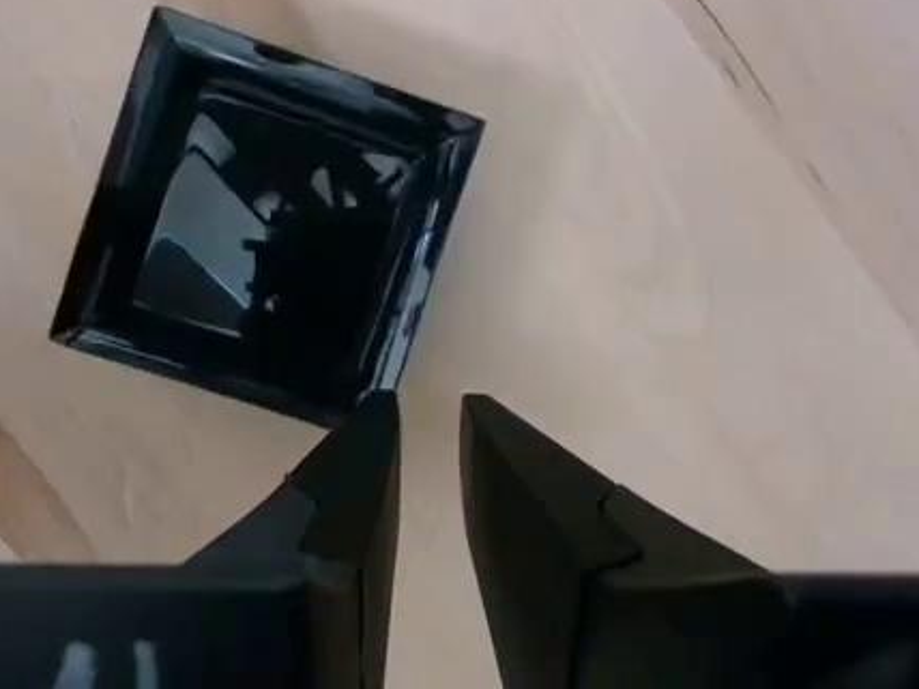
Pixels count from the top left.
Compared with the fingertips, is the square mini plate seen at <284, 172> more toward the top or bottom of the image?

top

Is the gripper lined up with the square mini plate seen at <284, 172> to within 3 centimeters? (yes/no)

no

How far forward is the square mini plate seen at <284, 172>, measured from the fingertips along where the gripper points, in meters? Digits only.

0.030

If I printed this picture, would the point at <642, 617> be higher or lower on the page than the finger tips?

lower

